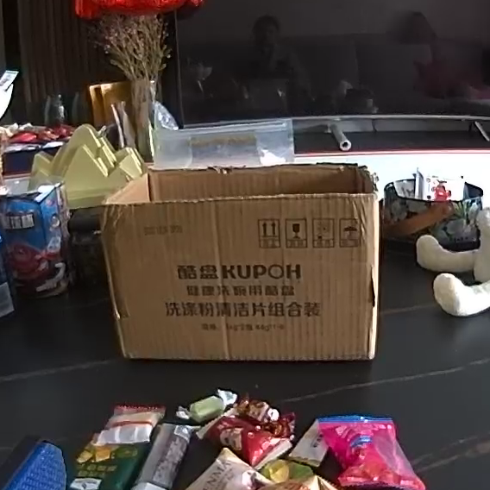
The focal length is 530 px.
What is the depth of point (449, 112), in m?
1.869
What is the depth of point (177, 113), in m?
1.848
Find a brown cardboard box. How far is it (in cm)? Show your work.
Position in the image: (224, 264)
Endpoints: (107, 262), (378, 262)
Size in pixels = 378 − 107 = 271 px
Physical size ≈ 23.0 cm
Distance = focal length × physical size / size in pixels = 530 × 23.0 / 271 = 45.0 cm
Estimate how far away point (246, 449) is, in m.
0.350
